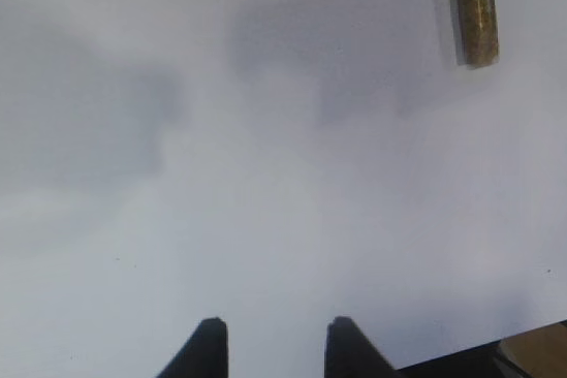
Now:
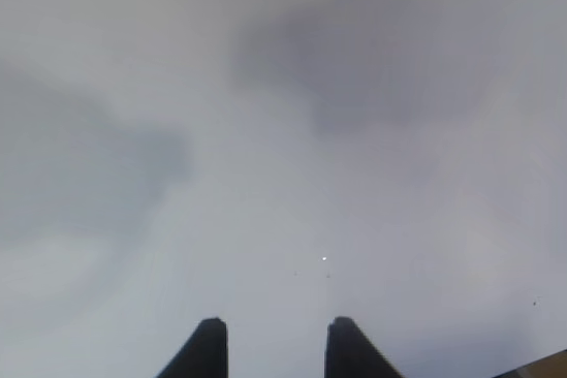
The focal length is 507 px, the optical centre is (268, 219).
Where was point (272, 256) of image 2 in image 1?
[291, 209]
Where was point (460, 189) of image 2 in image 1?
[482, 155]
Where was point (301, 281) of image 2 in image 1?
[317, 236]
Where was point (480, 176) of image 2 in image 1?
[504, 143]
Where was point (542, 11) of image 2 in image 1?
out of view
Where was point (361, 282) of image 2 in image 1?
[377, 241]
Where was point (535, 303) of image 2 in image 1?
[540, 272]
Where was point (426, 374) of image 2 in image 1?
[428, 334]
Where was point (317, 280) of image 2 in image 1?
[333, 236]
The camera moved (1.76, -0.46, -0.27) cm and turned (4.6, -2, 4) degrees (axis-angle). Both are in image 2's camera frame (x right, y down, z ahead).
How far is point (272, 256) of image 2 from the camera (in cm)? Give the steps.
Same point in image 1: (291, 209)
Lens distortion: small
With the camera's turn undone = (291, 209) rotated by (-4.6, 2, -4) degrees = (309, 248)
Disparity in x = 309 - 272 = 37 px
Pixels from centre = 309 - 268 = 41 px
Depth = (focal length * move right - pixels from centre * move ahead) / disparity = (507 * 1.76 - 41 * (-0.27)) / 37 = (892.32 - (-11.07)) / 37 = 903.39 / 37 = 24.4 cm
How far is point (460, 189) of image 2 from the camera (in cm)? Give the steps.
Same point in image 1: (482, 155)
Lens distortion: small
With the camera's turn undone = (482, 155) rotated by (-4.6, 2, -4) degrees = (498, 180)
Disparity in x = 498 - 460 = 38 px
Pixels from centre = 498 - 268 = 230 px
Depth = (focal length * move right - pixels from centre * move ahead) / disparity = (507 * 1.76 - 230 * (-0.27)) / 38 = (892.32 - (-62.1)) / 38 = 954.42 / 38 = 25.1 cm
